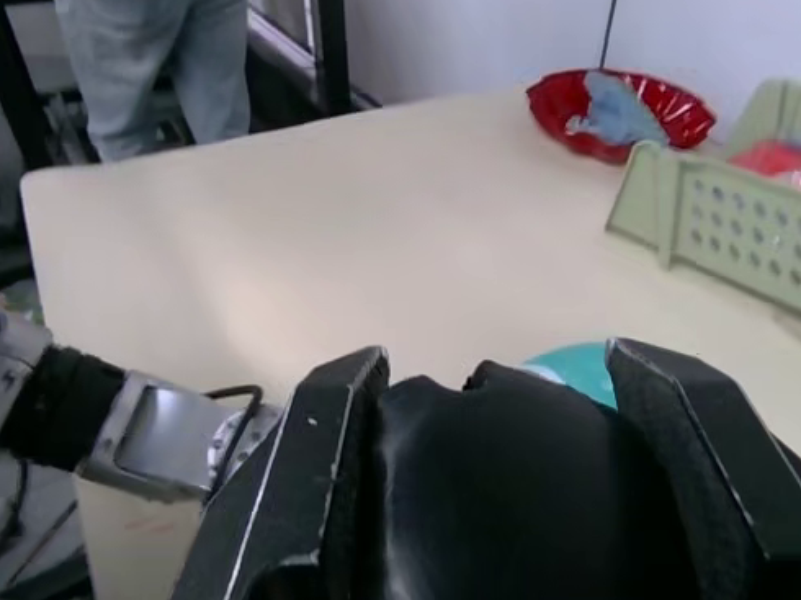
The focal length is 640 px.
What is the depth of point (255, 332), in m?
0.537
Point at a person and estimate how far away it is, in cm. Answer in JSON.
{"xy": [157, 20], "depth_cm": 115.4}
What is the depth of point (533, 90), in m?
0.843
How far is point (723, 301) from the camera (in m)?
0.574
